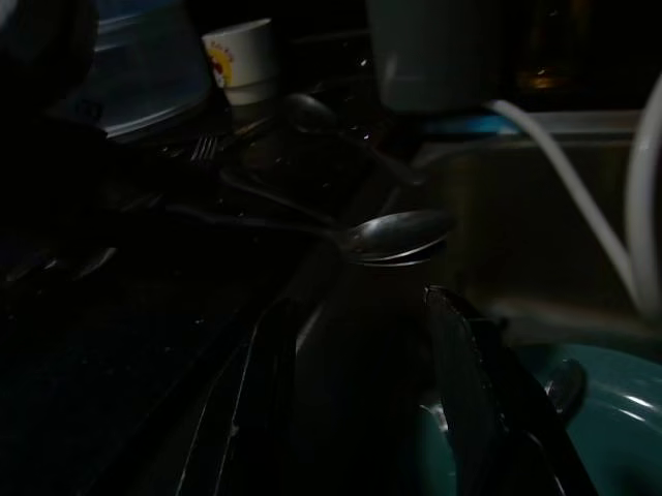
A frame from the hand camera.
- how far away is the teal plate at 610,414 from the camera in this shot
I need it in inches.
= 10.1
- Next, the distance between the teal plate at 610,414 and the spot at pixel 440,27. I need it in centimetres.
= 29.4
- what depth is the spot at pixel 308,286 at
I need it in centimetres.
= 22.4
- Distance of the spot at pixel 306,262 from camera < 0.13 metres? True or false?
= false
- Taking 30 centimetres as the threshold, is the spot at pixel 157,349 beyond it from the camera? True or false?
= false
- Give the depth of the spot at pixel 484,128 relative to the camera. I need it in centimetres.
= 36.3
